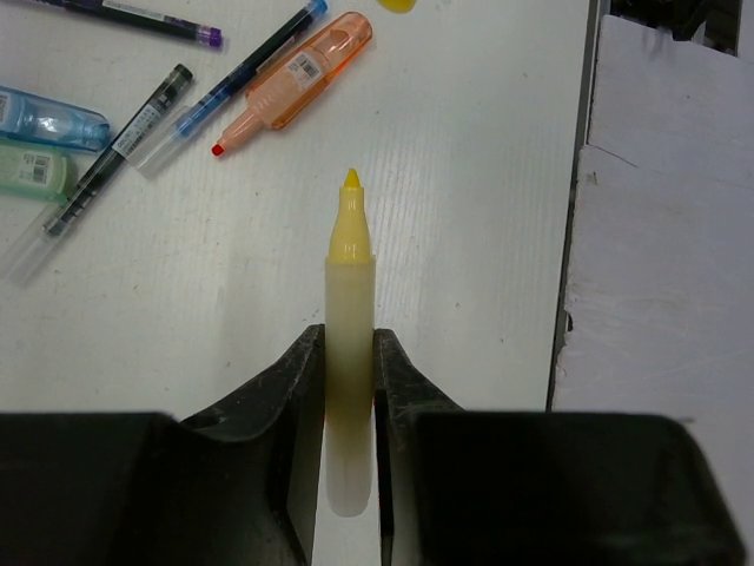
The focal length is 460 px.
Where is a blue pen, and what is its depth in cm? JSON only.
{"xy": [163, 144], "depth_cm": 24.3}
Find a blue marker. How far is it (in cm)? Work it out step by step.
Position in the image: (35, 118)
Edge pixels: (47, 144), (57, 103)
Size in the image = sqrt((57 - 47)^2 + (144 - 103)^2) = 42 px
Physical size ≈ 2.1 cm
Distance = focal length * physical size / size in the image = 460 * 2.1 / 42 = 23.0 cm
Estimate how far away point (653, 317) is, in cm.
31.7
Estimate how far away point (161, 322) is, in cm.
24.9
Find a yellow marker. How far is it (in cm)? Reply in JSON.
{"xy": [349, 264], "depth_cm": 13.2}
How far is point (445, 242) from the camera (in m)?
0.284
